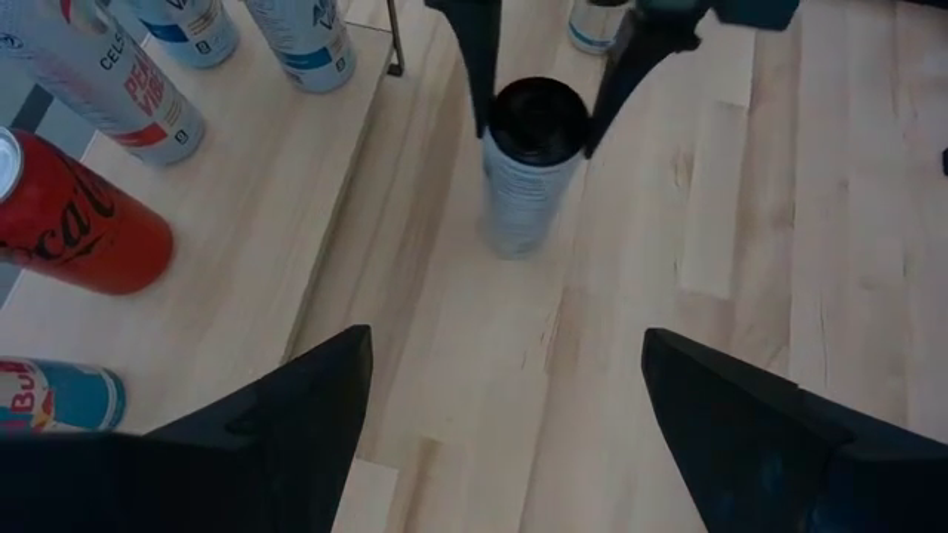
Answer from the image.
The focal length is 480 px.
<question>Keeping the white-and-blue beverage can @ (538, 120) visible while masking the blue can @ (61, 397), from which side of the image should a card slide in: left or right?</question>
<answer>Left</answer>
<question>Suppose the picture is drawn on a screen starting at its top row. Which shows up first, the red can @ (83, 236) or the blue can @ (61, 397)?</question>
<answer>The red can</answer>
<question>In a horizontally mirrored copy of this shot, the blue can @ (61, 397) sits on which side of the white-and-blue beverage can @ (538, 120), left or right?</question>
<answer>Right</answer>
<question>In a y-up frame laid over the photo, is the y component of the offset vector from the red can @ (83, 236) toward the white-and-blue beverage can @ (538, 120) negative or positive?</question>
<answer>Positive</answer>
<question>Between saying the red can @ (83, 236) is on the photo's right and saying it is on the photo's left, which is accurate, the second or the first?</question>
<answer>The second</answer>
